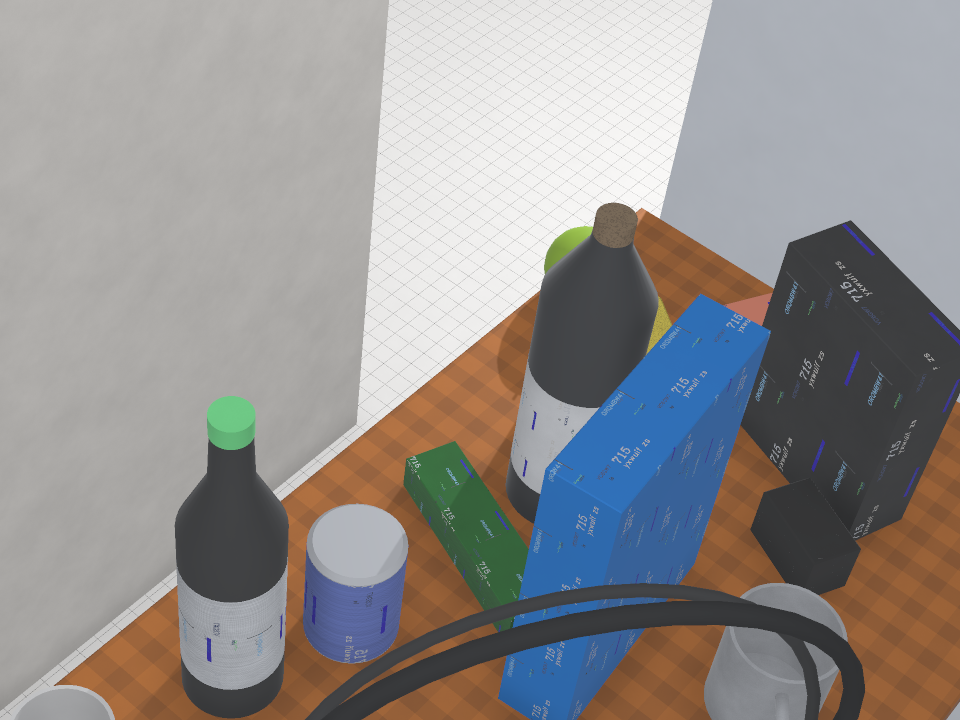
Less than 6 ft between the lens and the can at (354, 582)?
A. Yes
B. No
A
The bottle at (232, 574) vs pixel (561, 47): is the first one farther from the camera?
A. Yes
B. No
B
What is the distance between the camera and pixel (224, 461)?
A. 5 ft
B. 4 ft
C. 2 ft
B
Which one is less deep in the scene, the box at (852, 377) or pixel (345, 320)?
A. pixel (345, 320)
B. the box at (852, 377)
B
